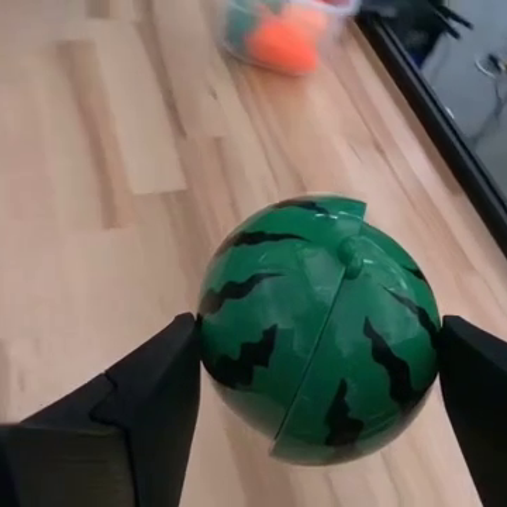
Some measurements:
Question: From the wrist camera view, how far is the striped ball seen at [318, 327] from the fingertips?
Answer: Approximately 2.1 centimeters.

